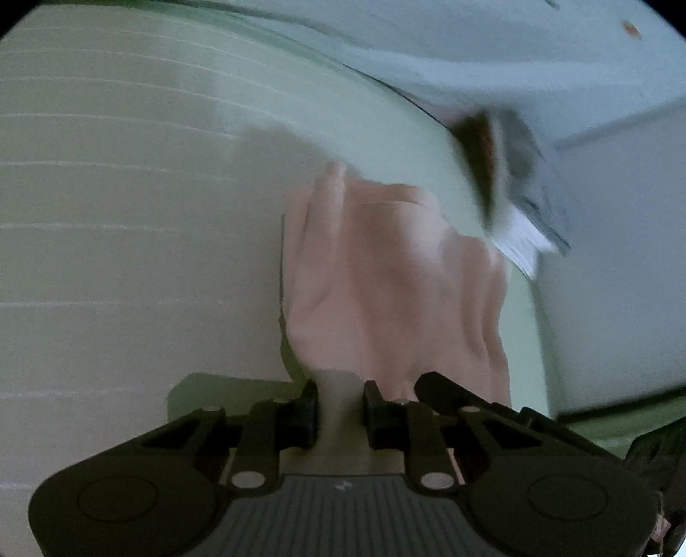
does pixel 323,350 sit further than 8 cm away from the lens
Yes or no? yes
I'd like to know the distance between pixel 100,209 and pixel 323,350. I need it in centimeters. 13.5
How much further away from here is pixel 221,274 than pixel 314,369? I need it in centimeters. 2.6
